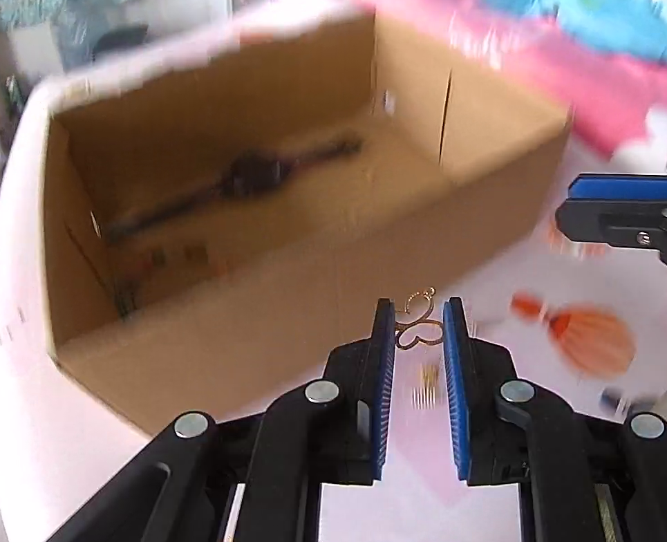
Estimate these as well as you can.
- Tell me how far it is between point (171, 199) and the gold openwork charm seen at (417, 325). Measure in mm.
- 222 millimeters.
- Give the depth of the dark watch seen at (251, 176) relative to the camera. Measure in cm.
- 32.8 centimeters.
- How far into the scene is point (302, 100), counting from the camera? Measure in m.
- 0.358 meters.
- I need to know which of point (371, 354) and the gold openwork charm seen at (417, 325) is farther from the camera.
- The gold openwork charm seen at (417, 325).
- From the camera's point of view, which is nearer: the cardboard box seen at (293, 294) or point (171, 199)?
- The cardboard box seen at (293, 294).
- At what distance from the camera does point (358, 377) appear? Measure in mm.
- 89 millimeters.
